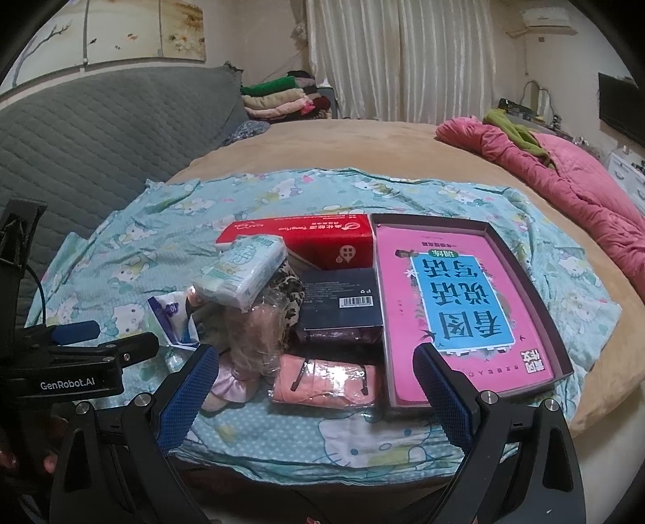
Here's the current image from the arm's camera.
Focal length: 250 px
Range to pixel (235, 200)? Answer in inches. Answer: It's about 22.0 inches away.
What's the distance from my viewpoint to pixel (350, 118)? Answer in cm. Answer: Roughly 238.8 centimeters.
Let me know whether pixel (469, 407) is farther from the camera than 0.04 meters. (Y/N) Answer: Y.
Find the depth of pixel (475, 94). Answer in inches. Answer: Approximately 76.1 inches.
